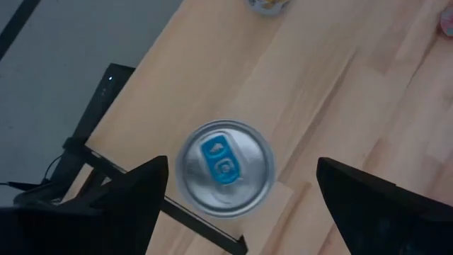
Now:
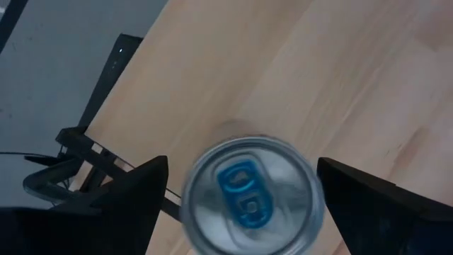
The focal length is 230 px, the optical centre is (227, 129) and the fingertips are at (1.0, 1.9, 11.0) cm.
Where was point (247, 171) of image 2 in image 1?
[221, 143]
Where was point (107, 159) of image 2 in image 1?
[104, 164]
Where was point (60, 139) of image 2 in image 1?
[66, 145]
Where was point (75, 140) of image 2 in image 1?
[77, 147]
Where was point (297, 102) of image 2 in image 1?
[266, 112]
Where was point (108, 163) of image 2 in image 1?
[108, 166]
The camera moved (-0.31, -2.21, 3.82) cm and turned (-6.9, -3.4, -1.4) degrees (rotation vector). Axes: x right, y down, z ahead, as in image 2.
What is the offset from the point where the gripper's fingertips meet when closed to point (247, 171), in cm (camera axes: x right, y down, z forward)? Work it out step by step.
Match in image 1: (221, 143)
Lens distortion: small
Corrected for the turn = (221, 143) rotated by (6.9, 3.4, 1.4) degrees = (235, 115)
Shift in y = 115 − 171 = -56 px
Pixels from centre = 115 − 129 = -14 px
Depth = (focal length × move down − pixels from centre × move ahead) / shift = (230 × (-2.21) − (-14) × 3.82) / (-56) = (-508.3 − (-53.48)) / (-56) = -454.82 / (-56) = 8.1 cm
Right of the camera = (x − centre x) × depth / focal length = (247 − 227) × 8.1 / 230 = 0.7 cm
Down from the camera = (y − centre y) × depth / focal length = (171 − 129) × 8.1 / 230 = 1.5 cm
Offset = (right, down, depth) − fingertips = (0.7, 1.5, 8.1) − (1.0, 1.9, 11.0) = (-0.3, -0.4, -2.9) cm
Between the fingers? maybe
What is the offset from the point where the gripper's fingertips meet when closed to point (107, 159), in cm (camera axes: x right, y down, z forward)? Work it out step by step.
Match in image 1: (104, 164)
Lens distortion: small
Corrected for the turn = (104, 164) rotated by (6.9, 3.4, 1.4) degrees = (122, 133)
Shift in y = 133 − 159 = -26 px
Pixels from centre = 133 − 129 = 4 px
Depth = (focal length × move down − pixels from centre × move ahead) / shift = (230 × (-2.21) − 4 × 3.82) / (-26) = (-508.3 − 15.28) / (-26) = -523.58 / (-26) = 20.1 cm
Right of the camera = (x − centre x) × depth / focal length = (107 − 227) × 20.1 / 230 = -10.5 cm
Down from the camera = (y − centre y) × depth / focal length = (159 − 129) × 20.1 / 230 = 2.6 cm
Offset = (right, down, depth) − fingertips = (-10.5, 2.6, 20.1) − (1.0, 1.9, 11.0) = (-11.5, 0.7, 9.1) cm
Between the fingers? no
